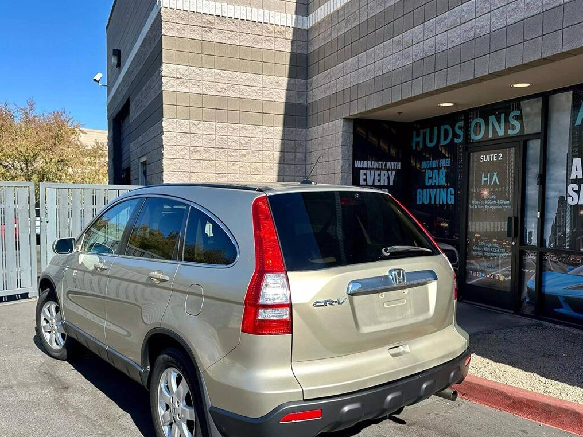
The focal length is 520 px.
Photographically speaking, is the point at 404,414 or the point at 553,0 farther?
the point at 553,0

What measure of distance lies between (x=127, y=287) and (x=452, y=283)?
2.34 m

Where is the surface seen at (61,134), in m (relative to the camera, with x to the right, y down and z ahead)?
(-11.79, -4.30, 26.39)

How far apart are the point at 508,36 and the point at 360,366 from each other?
4.82 m

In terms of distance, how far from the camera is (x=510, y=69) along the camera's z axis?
240 inches

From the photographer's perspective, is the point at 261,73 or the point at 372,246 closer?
the point at 372,246

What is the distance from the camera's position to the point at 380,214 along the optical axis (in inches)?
140

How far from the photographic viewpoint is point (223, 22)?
10.3 metres

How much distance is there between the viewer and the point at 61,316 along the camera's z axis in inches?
200

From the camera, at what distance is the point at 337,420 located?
9.11 ft

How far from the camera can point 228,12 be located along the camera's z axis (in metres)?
10.3

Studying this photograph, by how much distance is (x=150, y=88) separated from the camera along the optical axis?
36.5ft

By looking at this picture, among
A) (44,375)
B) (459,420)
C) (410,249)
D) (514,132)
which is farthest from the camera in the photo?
(514,132)

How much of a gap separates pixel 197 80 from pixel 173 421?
7969 mm

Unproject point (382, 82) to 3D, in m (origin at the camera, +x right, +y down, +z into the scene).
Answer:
(1.44, -2.16, 8.26)

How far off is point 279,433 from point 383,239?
1.38 m

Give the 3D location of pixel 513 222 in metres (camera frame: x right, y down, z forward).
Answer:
(3.12, 0.05, 7.30)

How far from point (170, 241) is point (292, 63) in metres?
8.04

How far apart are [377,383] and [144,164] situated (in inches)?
404

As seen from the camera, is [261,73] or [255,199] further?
[261,73]

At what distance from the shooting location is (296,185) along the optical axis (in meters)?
3.47

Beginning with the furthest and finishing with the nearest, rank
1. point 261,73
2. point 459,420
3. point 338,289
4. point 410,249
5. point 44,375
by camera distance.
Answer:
point 261,73 > point 44,375 > point 459,420 > point 410,249 > point 338,289

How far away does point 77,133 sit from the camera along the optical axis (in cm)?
2841
